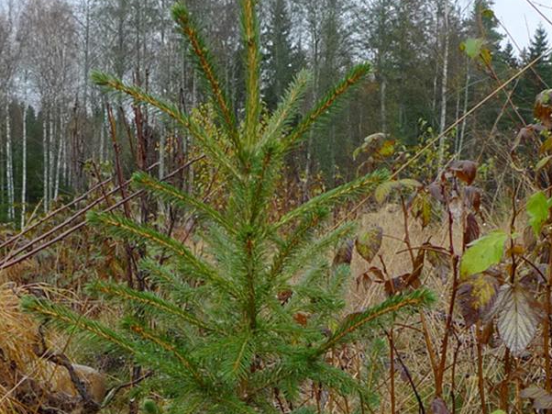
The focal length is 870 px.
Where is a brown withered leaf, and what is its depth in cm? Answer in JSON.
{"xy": [515, 318], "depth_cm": 100.0}
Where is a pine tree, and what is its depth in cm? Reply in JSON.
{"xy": [243, 390], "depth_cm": 109.9}
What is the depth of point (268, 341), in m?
1.045
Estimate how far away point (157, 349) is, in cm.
103.6
